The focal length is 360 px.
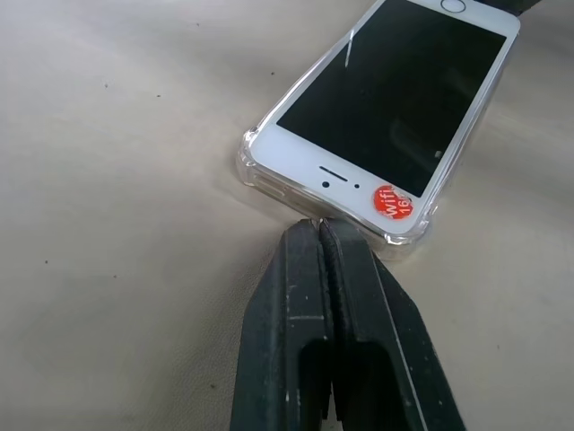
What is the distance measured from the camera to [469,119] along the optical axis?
0.123m

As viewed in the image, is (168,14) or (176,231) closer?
(176,231)

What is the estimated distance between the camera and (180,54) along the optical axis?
0.137 meters

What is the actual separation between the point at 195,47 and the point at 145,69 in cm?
2.2

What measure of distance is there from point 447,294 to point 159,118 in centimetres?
11.0

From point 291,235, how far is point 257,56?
0.302 ft

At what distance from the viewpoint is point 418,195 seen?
4.18 inches

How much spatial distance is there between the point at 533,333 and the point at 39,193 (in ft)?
0.495

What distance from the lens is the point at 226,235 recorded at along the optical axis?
0.345ft

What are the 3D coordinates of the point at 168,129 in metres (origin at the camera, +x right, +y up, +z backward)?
(-0.041, 0.030, -0.122)

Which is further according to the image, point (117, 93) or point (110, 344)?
point (117, 93)

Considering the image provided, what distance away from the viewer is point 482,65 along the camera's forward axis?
0.448 feet

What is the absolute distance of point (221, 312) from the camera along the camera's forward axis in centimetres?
9.3

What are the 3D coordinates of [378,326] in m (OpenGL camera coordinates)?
(0.015, -0.018, -0.058)

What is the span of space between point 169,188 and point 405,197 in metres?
0.073

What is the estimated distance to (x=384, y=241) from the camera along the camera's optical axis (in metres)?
0.100

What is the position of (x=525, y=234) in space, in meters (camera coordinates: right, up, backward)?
(0.077, -0.006, -0.113)

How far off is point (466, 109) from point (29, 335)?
0.151 meters

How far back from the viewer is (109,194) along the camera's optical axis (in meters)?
0.108

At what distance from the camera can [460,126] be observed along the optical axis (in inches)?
4.77

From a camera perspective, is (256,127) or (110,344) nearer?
(110,344)
